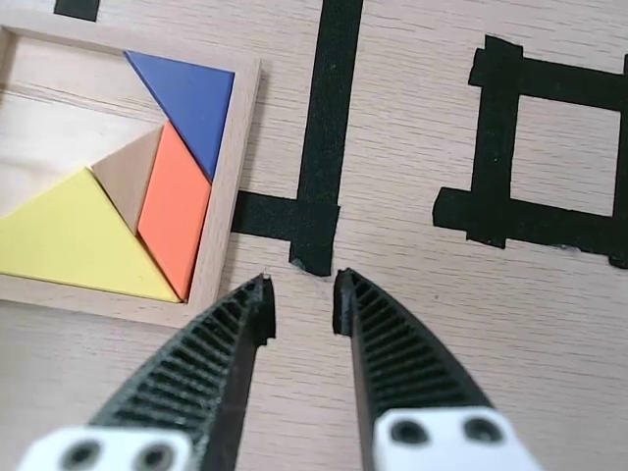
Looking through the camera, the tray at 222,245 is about 189 mm away.
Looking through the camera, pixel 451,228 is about 203 mm away.
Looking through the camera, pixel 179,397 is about 86 mm away.
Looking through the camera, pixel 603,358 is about 201 mm away.
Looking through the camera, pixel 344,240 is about 199 mm away.
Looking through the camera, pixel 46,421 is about 183 mm away.
